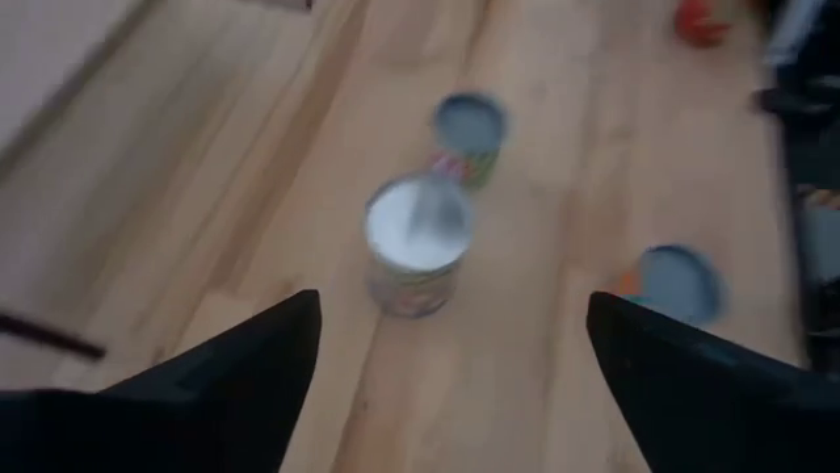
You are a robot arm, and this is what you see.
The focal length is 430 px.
How far away is the can seen at (418, 218) from the hand's fingertips? In millimetres, please. -> 150
